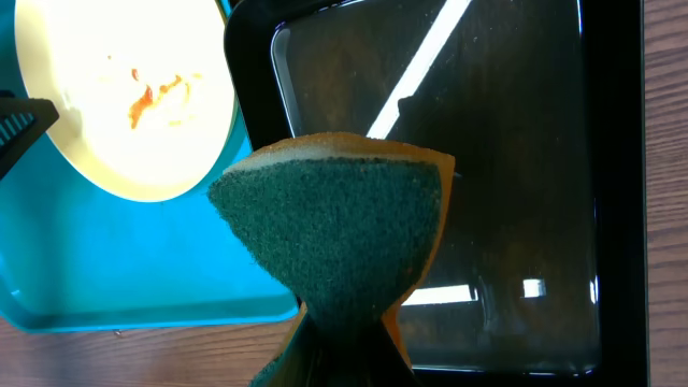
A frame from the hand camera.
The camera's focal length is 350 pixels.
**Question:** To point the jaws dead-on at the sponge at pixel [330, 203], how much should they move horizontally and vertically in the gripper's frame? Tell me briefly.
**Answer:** Jog 2 mm to the left and 39 mm up.

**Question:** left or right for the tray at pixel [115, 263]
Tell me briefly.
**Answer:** Going by the photo, left.

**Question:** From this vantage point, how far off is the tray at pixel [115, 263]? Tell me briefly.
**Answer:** That's 329 mm.

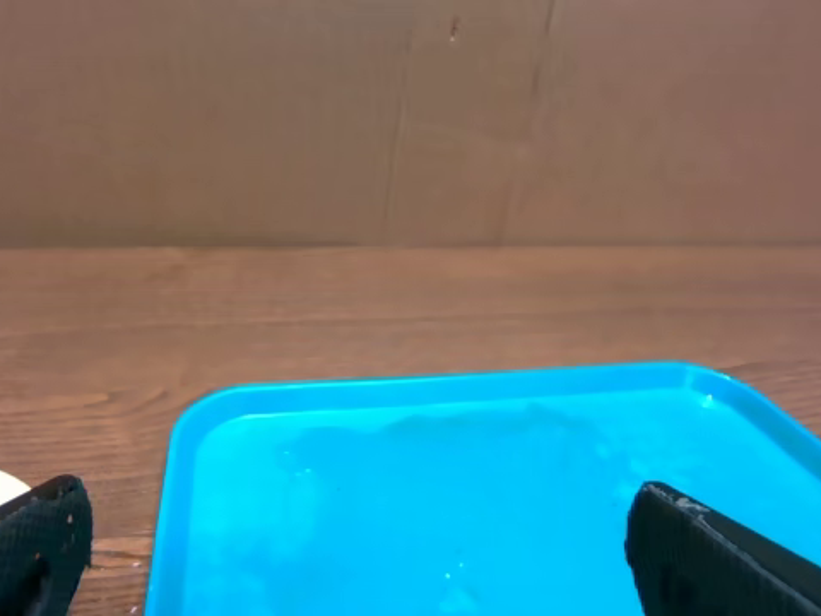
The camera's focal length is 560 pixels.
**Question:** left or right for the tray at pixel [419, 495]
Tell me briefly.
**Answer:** Going by the photo, right.

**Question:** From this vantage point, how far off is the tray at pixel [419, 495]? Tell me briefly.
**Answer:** That's 315 mm.

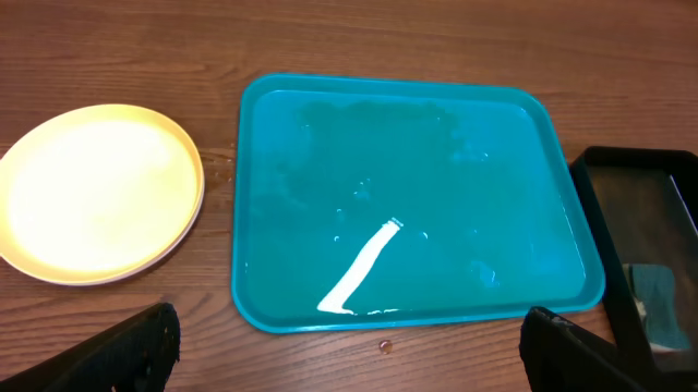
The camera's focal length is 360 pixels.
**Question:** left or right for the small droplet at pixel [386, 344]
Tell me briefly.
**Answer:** Going by the photo, right.

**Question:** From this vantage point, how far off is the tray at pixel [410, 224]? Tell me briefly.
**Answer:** That's 400 mm.

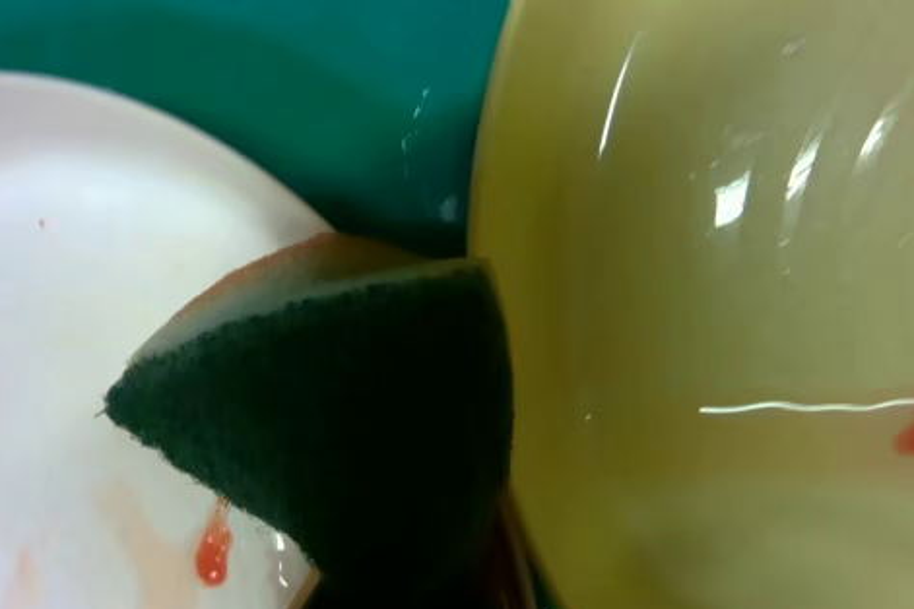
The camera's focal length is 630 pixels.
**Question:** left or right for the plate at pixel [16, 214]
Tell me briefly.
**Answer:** Going by the photo, left.

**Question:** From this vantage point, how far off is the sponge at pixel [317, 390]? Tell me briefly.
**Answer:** That's 71 mm.

